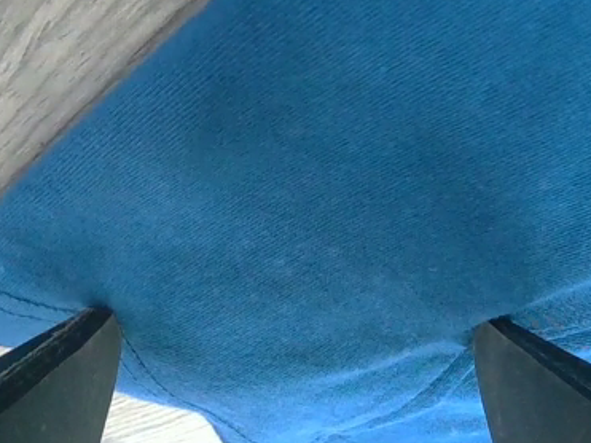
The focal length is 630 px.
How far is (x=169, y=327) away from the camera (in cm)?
15.1

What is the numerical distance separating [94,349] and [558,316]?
9.8cm

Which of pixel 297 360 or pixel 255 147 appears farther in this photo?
pixel 297 360

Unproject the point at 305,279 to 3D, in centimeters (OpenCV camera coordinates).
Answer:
(0.2, 1.2, 13.3)

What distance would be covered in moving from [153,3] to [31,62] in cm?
2.7

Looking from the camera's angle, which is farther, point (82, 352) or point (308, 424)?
point (308, 424)

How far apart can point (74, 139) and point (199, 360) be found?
66mm

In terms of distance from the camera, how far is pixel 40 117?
11.9 centimetres

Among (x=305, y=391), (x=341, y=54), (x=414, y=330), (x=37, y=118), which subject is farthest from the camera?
(x=305, y=391)

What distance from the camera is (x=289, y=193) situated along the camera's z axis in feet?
0.382

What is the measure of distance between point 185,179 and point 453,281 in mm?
57

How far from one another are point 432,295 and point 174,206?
0.185 ft

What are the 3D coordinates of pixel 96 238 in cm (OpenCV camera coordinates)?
(-4.2, 0.4, 13.3)

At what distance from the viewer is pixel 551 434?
0.334 ft

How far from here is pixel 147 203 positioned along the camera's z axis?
4.85 inches

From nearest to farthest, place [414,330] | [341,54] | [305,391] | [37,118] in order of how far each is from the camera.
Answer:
1. [341,54]
2. [37,118]
3. [414,330]
4. [305,391]

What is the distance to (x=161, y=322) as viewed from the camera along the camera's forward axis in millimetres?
150

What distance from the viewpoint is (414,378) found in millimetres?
157

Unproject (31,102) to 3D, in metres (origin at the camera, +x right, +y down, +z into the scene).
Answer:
(-0.049, -0.022, 0.116)

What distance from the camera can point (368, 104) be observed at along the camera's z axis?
0.101 meters

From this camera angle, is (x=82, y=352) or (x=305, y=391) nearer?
(x=82, y=352)

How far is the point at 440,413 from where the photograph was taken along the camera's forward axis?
169 mm
